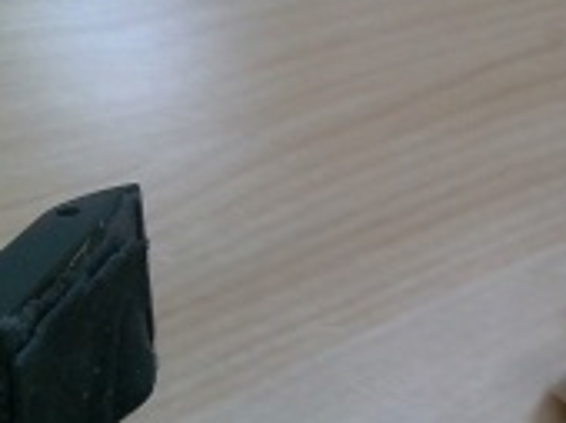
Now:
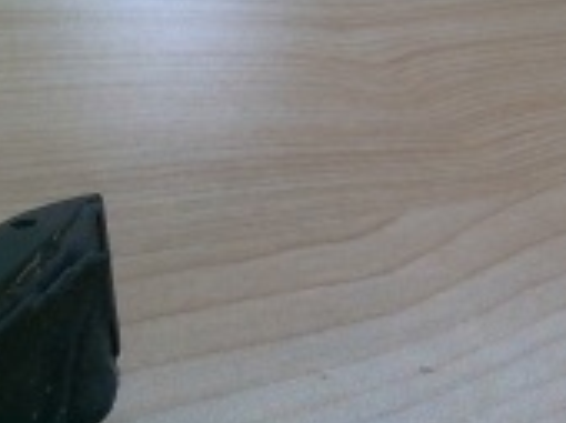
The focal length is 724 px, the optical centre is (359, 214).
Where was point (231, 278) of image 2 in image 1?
[14, 214]
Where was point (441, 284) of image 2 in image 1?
[185, 196]
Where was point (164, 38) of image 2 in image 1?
out of view
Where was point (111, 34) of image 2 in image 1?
out of view
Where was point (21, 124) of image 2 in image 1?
out of view
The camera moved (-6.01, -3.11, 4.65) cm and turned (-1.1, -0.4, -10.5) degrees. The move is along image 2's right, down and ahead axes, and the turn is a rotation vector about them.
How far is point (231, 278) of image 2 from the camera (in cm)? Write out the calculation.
Same point in image 1: (14, 214)
Lens distortion: small
With the camera's turn undone = (14, 214) rotated by (1.1, 0.4, 10.5) degrees = (27, 138)
Parallax in x = 27 - 231 = -204 px
Pixels from centre = 27 - 359 = -332 px
Depth = (focal length × move right - pixels from centre × move ahead) / parallax = (724 × (-6.01) - (-332) × 4.65) / (-204) = (-4351.24 - (-1543.8)) / (-204) = -2807.44 / (-204) = 13.8 cm
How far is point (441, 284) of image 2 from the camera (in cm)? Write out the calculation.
Same point in image 1: (185, 196)
Lens distortion: small
With the camera's turn undone = (185, 196) rotated by (1.1, 0.4, 10.5) degrees = (198, 151)
Parallax in x = 198 - 441 = -243 px
Pixels from centre = 198 - 359 = -161 px
Depth = (focal length × move right - pixels from centre × move ahead) / parallax = (724 × (-6.01) - (-161) × 4.65) / (-243) = (-4351.24 - (-748.65)) / (-243) = -3602.59 / (-243) = 14.8 cm
